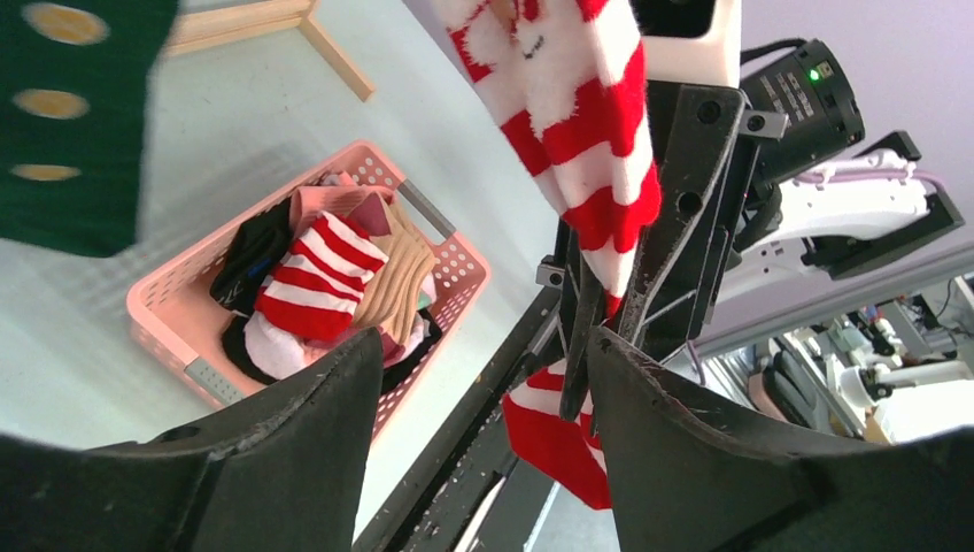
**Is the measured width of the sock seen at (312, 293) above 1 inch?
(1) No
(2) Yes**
(2) Yes

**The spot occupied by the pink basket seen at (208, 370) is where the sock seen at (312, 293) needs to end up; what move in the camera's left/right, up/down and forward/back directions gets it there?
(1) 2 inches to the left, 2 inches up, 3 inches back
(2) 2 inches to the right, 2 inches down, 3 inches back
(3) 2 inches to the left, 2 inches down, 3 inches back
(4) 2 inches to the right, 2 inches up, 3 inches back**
(3) 2 inches to the left, 2 inches down, 3 inches back

